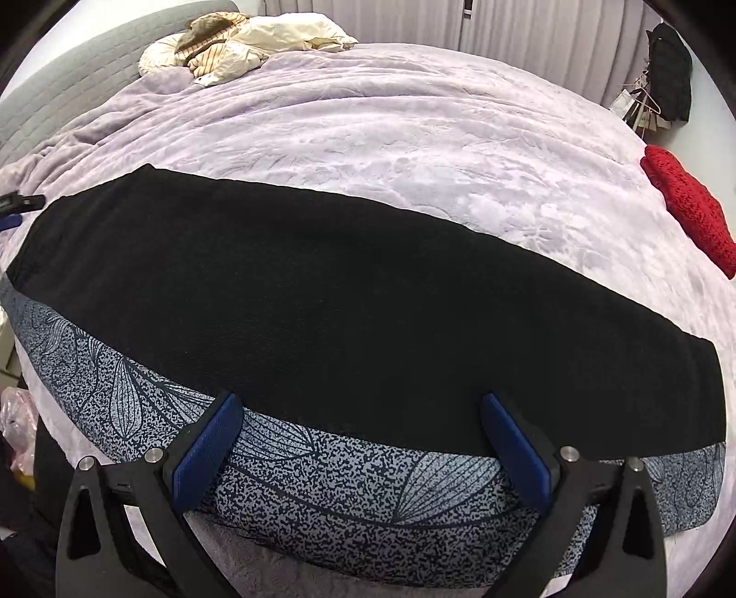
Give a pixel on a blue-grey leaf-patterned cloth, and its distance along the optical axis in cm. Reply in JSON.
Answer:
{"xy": [350, 478], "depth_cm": 9.2}

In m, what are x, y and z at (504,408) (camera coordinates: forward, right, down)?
(0.087, 0.051, 0.033)

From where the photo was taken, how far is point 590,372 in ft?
0.348

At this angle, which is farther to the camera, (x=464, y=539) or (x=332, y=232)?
(x=332, y=232)

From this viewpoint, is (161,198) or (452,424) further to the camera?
(161,198)

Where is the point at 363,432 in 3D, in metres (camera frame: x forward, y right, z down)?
(0.100, 0.001, 0.044)

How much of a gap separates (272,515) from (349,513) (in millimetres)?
29

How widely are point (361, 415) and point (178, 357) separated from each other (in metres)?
0.091

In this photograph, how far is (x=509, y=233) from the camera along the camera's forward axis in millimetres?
164

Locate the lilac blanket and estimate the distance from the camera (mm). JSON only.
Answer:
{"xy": [414, 129], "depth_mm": 243}

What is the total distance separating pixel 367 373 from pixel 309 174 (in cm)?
16.9

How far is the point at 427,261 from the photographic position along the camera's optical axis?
0.444 feet

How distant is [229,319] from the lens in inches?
4.91

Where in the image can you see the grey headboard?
(70, 74)

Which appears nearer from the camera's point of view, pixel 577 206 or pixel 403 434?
pixel 403 434

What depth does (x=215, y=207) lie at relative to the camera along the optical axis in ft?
0.531

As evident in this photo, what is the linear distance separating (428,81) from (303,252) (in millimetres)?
427

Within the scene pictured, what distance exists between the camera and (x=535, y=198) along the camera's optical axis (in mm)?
190

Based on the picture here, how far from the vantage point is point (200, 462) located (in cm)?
6.9

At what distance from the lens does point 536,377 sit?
10.7cm
